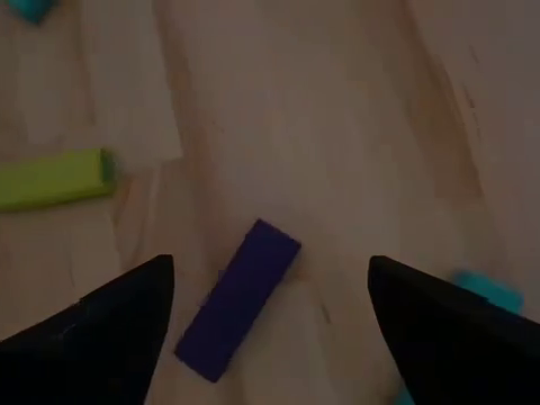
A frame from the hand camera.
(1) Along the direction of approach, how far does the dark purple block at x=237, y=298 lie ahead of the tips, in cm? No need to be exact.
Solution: 5 cm
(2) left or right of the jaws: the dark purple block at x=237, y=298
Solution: Left
